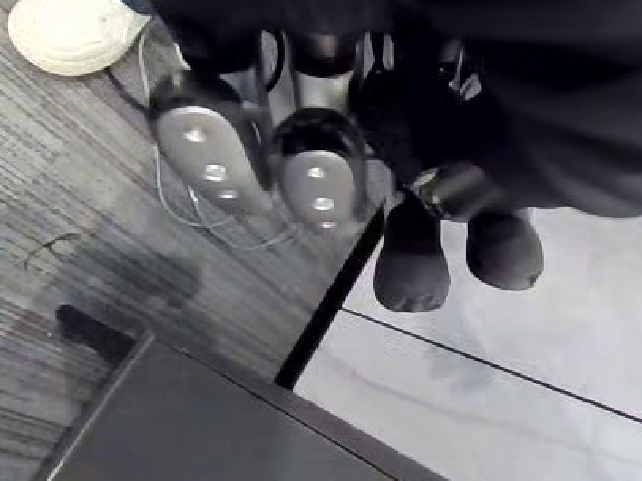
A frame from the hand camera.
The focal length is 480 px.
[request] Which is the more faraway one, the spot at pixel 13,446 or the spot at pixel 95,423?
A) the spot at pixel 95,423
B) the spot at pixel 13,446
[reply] B
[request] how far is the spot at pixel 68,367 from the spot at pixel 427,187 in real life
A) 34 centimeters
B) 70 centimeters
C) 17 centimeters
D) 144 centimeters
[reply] B
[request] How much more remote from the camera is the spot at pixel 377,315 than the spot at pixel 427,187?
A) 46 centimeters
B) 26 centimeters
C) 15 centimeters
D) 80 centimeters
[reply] D
